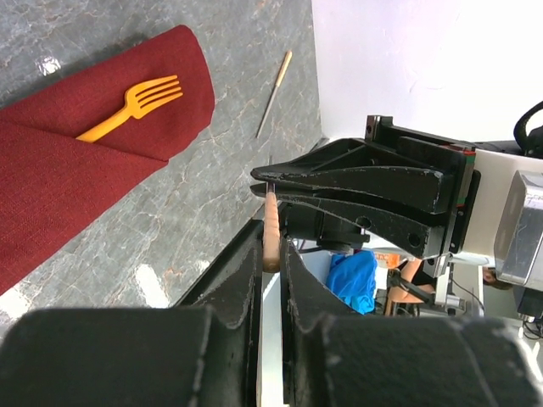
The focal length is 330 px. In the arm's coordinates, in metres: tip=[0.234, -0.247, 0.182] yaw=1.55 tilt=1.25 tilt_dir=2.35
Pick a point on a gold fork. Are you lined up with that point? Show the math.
Gold fork: at (146, 97)
Where the gripper would land if lowered vertically: (67, 221)
Offset right in the image ≈ 0.067 m
Offset up in the image ≈ 0.089 m
Image right, in the arm's axes = (cos(yaw), sin(yaw)) = (cos(1.55), sin(1.55)) = (0.021, 1.000)
Image up, in the arm's axes = (-sin(yaw), cos(yaw)) = (-1.000, 0.021)
Move = offset right * image right + offset up * image up = 0.067 * (0.021, 1.000) + 0.089 * (-1.000, 0.021) = (-0.088, 0.069) m
New position = tip + move = (0.234, -0.247) + (-0.088, 0.069) = (0.146, -0.178) m
Distance to move = sqrt((-0.088)^2 + 0.069^2) = 0.112 m
Lined up (within 0.02 m)? 0.112 >= 0.02, so no
